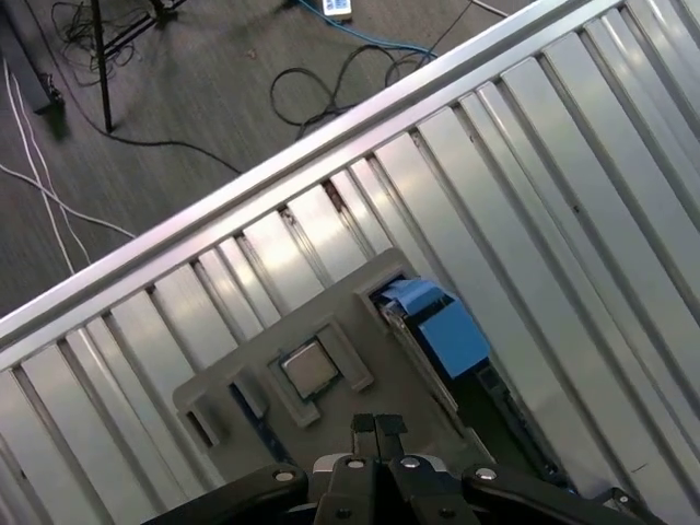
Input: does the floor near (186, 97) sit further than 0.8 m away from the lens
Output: Yes
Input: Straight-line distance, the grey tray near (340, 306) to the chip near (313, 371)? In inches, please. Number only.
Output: 2.0
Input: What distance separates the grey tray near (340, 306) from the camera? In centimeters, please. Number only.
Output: 32.7
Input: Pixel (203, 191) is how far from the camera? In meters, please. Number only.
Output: 1.182
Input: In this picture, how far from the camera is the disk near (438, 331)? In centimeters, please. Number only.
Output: 17.8
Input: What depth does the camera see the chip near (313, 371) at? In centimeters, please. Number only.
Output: 31.7
